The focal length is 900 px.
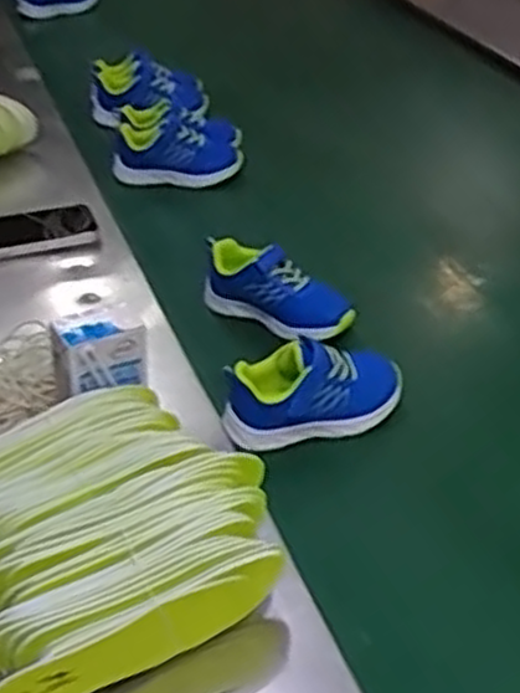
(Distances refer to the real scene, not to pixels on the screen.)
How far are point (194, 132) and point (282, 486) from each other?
0.585m

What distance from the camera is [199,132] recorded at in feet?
3.986

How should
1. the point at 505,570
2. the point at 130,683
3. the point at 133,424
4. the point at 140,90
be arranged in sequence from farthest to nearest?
1. the point at 140,90
2. the point at 505,570
3. the point at 133,424
4. the point at 130,683

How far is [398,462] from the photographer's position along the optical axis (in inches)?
31.88

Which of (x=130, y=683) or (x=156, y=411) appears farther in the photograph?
(x=156, y=411)

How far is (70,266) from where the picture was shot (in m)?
0.999

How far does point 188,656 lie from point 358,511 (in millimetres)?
262

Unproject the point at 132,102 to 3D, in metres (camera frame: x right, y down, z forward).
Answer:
(-0.184, -0.353, 1.352)

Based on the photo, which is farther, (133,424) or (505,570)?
(505,570)

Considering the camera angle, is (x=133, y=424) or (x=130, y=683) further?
(x=133, y=424)

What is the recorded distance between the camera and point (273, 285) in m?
0.920

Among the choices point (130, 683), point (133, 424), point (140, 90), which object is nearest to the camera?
point (130, 683)

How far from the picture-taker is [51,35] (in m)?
1.851

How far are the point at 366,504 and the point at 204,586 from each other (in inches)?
11.37

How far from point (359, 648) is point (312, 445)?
187 mm

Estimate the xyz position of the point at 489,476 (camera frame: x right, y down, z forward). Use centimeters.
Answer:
(20.6, 11.7, 79.7)

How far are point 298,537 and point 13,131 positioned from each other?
68.0 centimetres

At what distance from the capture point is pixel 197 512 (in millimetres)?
572

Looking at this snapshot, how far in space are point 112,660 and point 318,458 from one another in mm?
315

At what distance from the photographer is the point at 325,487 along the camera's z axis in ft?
2.631

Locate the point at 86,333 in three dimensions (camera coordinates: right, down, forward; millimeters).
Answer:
(-132, -9, 704)

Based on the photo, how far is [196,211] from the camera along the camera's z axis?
1.216 m

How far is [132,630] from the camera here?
0.527 m
